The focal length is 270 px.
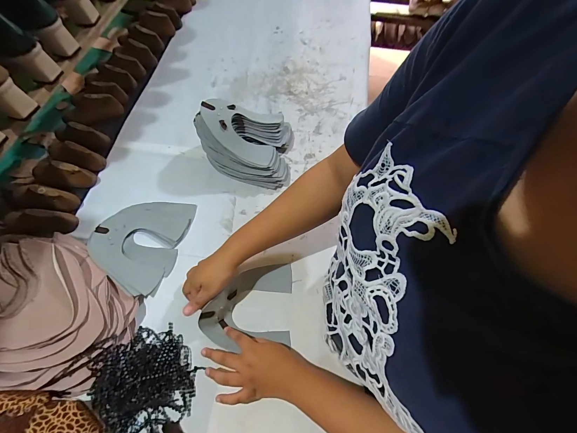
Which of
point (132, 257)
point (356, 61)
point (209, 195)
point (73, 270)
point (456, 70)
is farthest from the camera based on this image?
point (356, 61)

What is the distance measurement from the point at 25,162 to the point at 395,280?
40.73 inches

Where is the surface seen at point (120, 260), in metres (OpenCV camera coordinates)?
(-0.307, 0.081, 0.500)

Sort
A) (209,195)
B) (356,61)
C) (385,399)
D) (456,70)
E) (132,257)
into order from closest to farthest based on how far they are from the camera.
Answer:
(456,70)
(385,399)
(132,257)
(209,195)
(356,61)

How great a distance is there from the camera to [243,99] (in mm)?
689

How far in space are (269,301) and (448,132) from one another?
38.4 cm

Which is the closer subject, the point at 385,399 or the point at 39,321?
the point at 385,399

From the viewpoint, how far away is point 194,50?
0.811m

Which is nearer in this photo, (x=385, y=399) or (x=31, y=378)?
(x=385, y=399)

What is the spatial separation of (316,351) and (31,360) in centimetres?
42.6

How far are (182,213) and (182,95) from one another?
13.81 inches

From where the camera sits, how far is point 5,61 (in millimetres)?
542

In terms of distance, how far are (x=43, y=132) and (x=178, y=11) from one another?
0.546 meters

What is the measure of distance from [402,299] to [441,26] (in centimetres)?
20.3

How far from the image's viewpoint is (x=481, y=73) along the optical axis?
0.174 meters

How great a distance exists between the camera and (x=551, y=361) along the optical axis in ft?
0.412

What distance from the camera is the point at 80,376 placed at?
1.373 ft

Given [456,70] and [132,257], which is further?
[132,257]

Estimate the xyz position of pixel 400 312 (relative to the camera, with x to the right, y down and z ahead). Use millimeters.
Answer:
(79, 68, 194)

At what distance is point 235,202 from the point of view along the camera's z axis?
56.1 centimetres

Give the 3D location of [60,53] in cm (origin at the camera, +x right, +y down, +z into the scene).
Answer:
(-49.8, -35.7, 59.7)

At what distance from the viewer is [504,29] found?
0.544 ft

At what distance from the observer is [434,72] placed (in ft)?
0.655
